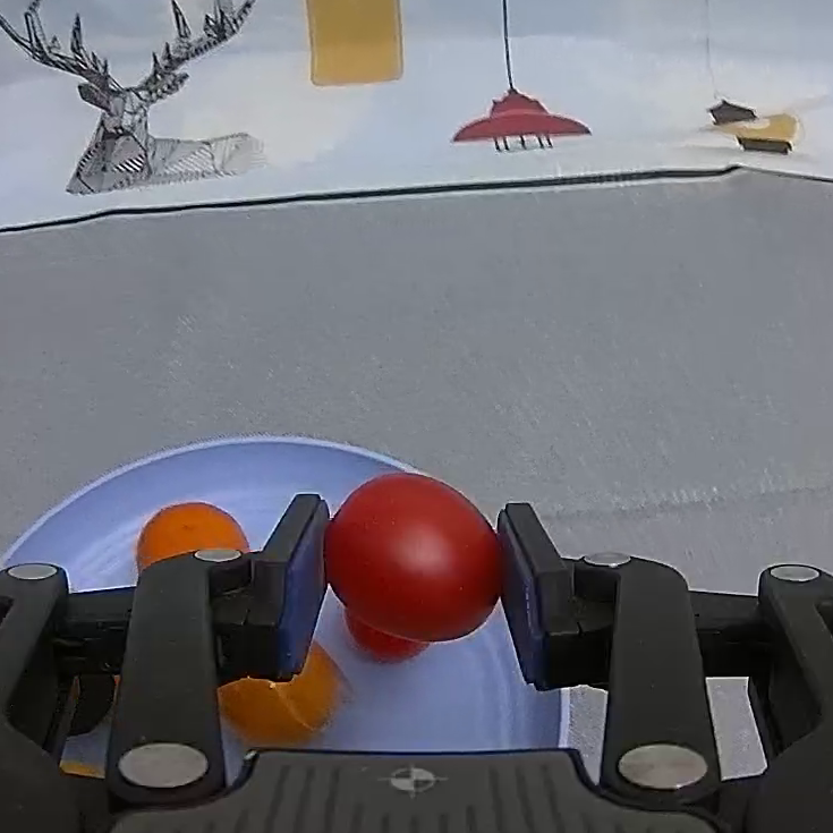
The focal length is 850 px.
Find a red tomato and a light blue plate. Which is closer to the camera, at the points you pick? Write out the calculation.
Red tomato: at (413, 561), depth ≈ 12.8 cm
Light blue plate: at (451, 699), depth ≈ 25.3 cm
Comparison: 12.8 < 25.3
Closer: red tomato
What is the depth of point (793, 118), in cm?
48.1
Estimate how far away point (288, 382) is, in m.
0.368
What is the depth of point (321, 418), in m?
0.351
